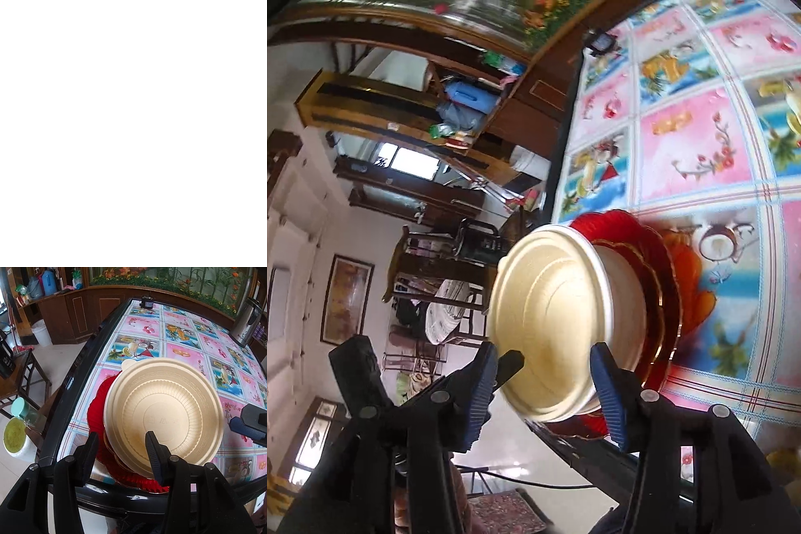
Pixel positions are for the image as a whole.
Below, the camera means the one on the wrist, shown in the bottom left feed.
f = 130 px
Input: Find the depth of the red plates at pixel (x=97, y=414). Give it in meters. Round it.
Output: 0.17 m
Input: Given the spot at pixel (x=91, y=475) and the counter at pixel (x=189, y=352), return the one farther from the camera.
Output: The counter at pixel (x=189, y=352)
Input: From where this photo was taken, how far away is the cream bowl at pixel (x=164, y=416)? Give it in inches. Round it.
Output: 6 in
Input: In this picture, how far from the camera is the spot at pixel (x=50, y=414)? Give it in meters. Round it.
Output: 0.22 m
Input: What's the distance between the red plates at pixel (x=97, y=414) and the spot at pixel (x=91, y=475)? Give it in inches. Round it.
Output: 4 in
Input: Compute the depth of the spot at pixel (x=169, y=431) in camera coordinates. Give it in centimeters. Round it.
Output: 15 cm
